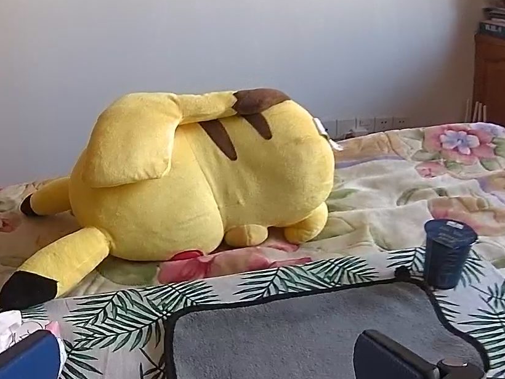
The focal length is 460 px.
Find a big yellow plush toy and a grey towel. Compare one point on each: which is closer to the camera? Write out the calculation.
Big yellow plush toy: pixel (200, 182), depth ~ 59.9 cm
Grey towel: pixel (305, 356), depth ~ 40.2 cm
Compare the depths: 40.2 < 59.9
Closer to the camera: grey towel
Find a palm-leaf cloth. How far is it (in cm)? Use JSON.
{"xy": [114, 325], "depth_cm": 47.3}
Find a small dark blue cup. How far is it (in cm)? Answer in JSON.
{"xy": [449, 253], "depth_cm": 46.1}
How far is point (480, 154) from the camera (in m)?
0.857
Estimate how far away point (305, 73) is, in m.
1.553
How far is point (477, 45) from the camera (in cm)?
154.2
